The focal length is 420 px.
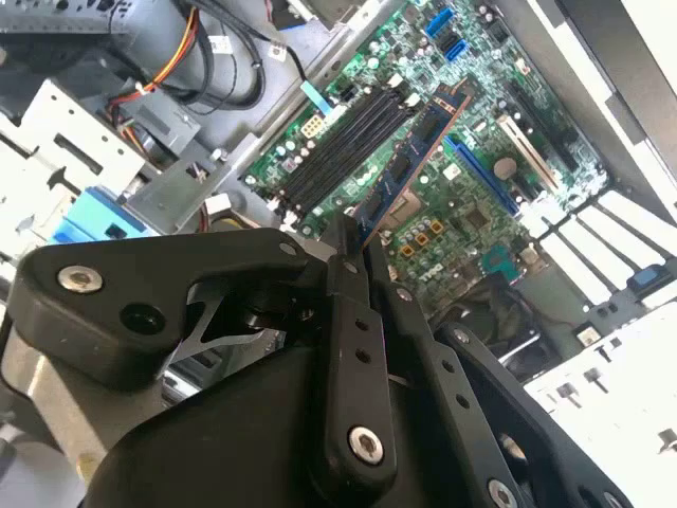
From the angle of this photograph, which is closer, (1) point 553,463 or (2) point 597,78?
(1) point 553,463

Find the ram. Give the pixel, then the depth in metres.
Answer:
(409, 160), 0.139 metres

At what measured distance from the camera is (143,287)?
7.5 cm

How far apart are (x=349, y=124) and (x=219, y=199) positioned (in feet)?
0.454

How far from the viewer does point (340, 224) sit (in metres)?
0.150

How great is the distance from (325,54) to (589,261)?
286 mm

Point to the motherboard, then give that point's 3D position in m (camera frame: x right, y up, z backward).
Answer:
[476,212], at (0.133, 0.039, -0.400)

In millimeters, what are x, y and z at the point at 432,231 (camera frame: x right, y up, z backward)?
(93, 22, -411)

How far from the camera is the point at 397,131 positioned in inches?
14.35

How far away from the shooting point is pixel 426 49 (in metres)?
0.334

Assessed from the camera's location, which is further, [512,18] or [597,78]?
[512,18]

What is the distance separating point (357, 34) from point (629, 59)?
210 millimetres

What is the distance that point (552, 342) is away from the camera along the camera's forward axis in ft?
1.021

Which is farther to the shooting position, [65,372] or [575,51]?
[575,51]

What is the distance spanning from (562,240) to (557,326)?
0.372ft

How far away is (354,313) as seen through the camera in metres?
0.094

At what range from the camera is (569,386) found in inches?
11.80

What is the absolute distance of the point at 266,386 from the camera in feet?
0.241

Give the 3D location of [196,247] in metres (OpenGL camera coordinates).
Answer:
(-0.031, 0.001, -0.093)
